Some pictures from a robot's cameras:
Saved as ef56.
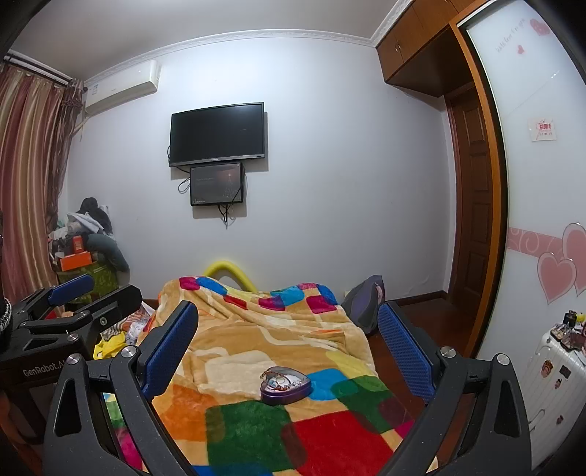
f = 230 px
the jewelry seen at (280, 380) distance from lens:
0.41 metres
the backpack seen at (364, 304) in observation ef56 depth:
1.50 metres
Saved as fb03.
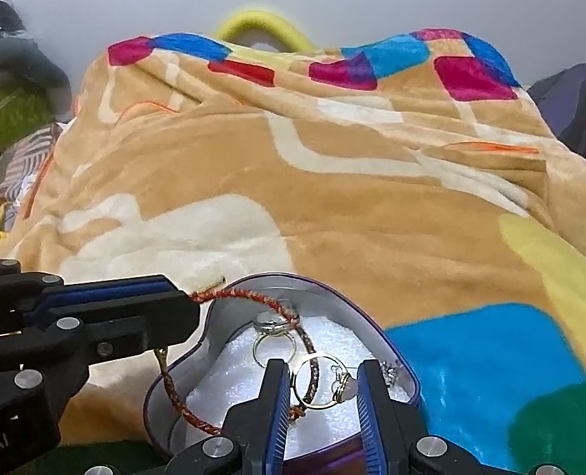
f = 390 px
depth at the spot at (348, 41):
1.24 metres
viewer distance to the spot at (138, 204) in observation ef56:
1.56 metres
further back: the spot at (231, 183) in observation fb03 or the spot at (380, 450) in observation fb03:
the spot at (231, 183) in observation fb03
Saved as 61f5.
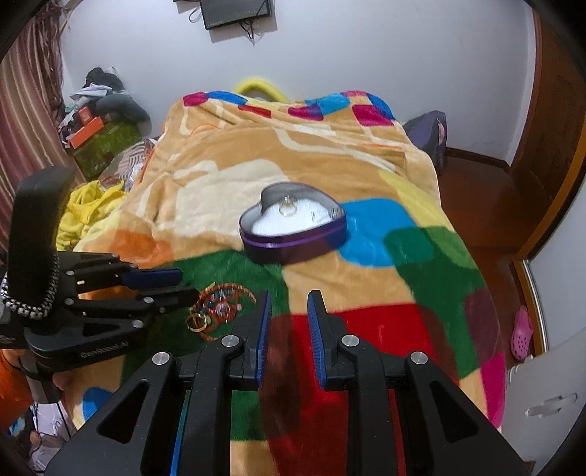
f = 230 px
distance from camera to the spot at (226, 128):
0.40 metres
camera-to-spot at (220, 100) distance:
0.60 metres
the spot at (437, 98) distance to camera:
1.00 metres
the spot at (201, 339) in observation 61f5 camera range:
0.16 metres
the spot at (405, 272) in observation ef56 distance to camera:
1.81 metres
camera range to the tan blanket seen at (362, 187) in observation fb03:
0.26 metres
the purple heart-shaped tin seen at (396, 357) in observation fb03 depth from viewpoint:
0.14 metres
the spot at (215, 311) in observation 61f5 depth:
0.18 metres
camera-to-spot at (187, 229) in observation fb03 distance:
0.26 metres
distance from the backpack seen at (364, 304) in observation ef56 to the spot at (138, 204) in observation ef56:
1.92 metres
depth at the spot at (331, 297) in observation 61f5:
0.17 metres
